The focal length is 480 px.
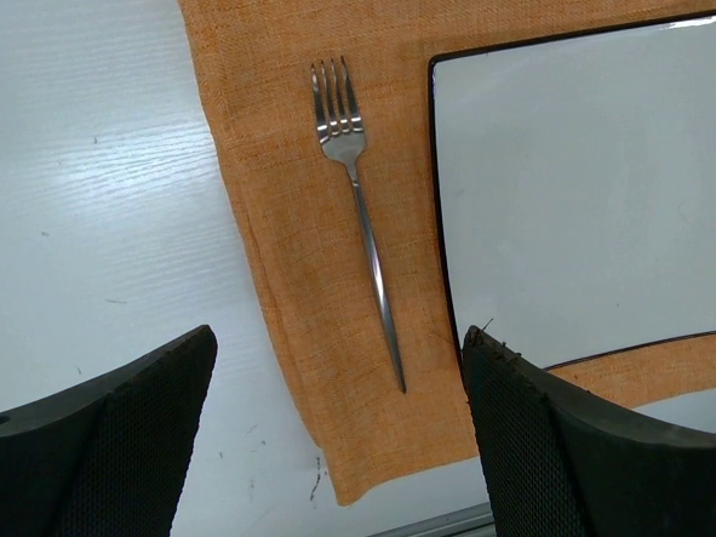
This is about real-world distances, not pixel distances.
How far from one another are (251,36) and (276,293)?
0.14m

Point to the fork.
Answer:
(367,240)

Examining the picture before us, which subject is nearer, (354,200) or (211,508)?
(354,200)

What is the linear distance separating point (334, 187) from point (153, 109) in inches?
4.40

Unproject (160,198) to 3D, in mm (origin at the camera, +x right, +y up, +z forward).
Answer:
(-118, 42, 284)

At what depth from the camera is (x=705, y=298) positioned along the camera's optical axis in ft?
1.14

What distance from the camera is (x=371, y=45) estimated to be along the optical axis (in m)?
0.27

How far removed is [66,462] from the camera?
0.07 meters

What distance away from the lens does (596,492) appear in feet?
0.22

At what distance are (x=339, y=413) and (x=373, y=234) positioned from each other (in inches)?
4.72

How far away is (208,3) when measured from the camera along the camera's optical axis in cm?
23.9

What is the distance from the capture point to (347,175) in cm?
28.8

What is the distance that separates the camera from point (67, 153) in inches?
10.60

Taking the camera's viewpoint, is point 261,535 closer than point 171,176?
No

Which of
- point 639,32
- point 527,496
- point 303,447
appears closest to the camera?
point 527,496

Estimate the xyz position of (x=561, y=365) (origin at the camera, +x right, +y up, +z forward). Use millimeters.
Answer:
(146, -70, 340)

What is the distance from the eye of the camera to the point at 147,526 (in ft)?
0.33

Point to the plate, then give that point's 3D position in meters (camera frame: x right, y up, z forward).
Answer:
(585, 192), at (0.147, 0.049, 0.308)

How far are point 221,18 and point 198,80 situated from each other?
3.4 cm
